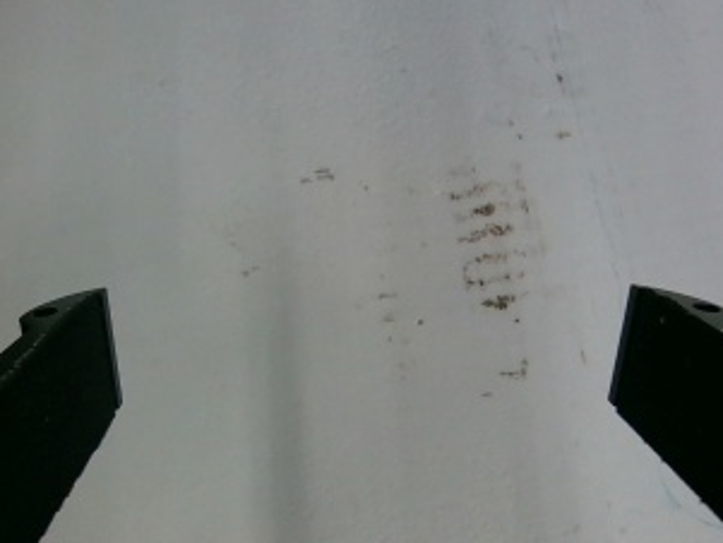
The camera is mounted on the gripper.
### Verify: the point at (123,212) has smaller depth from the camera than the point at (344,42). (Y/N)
Y

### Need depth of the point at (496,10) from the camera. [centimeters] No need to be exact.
around 29 centimetres

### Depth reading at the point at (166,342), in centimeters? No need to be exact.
around 22 centimetres

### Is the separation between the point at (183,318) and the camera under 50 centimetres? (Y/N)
Y

